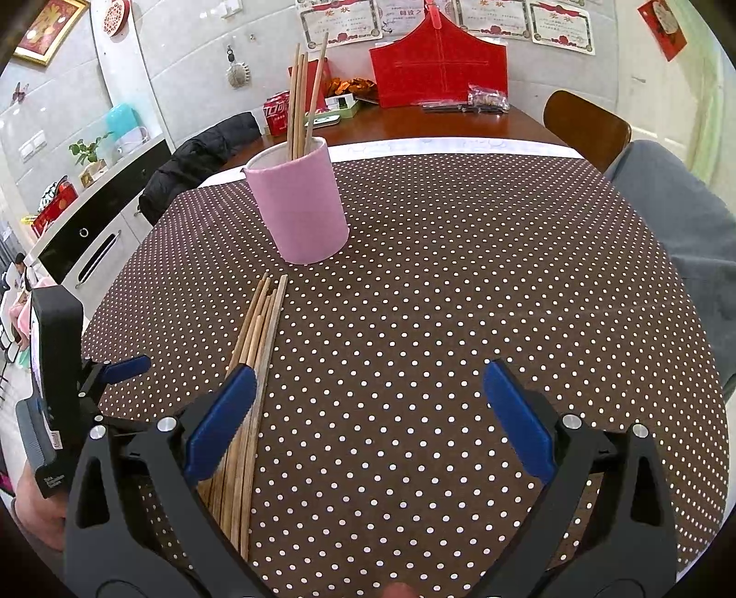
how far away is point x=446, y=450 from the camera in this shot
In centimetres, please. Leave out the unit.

14.6

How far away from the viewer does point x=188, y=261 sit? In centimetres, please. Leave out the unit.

33.3

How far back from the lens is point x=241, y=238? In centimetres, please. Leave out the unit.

34.4

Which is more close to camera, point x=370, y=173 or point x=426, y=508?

point x=426, y=508

